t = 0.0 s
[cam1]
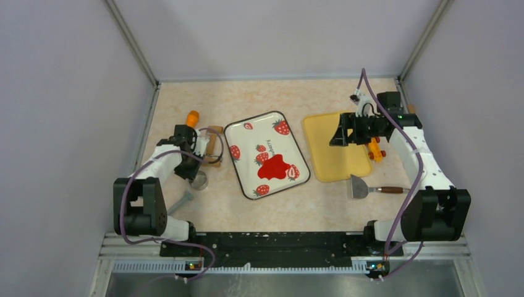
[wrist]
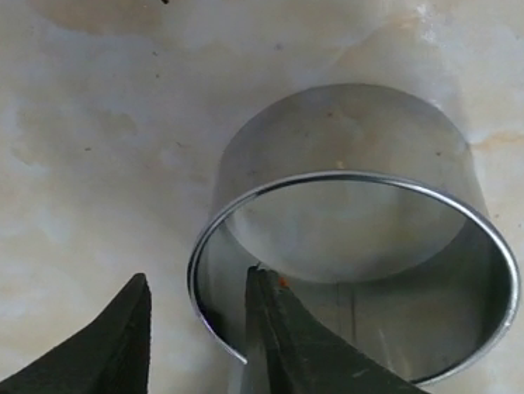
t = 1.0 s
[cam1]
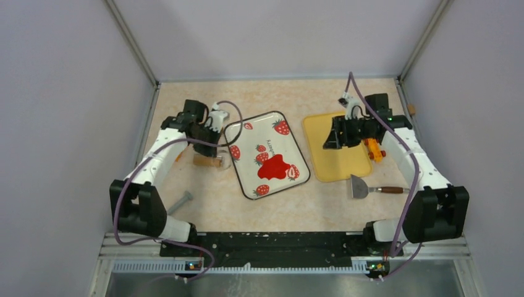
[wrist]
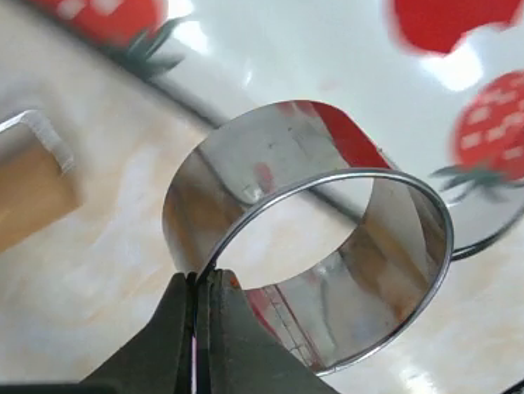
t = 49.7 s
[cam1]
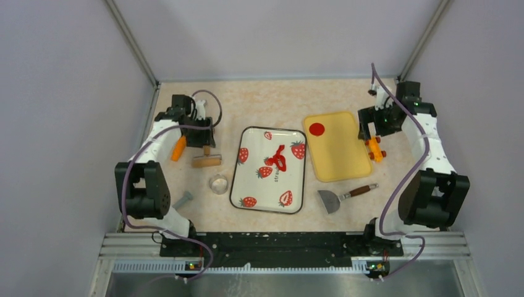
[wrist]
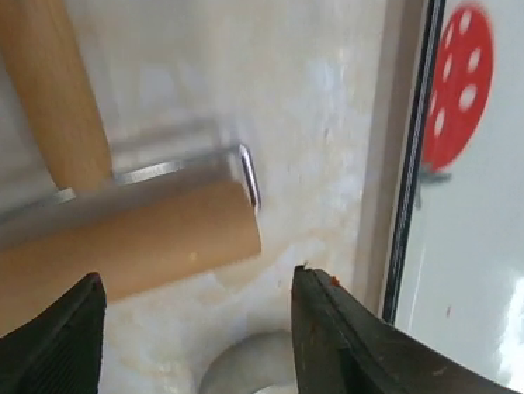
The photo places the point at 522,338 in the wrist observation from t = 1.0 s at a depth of 0.350 meters.
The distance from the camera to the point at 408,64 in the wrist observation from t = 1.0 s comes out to 0.272 meters.
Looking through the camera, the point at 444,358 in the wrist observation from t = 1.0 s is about 0.343 meters away.
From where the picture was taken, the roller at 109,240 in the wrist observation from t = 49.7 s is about 0.211 meters away.
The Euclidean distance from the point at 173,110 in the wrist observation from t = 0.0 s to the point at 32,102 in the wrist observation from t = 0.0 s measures 0.036 meters.
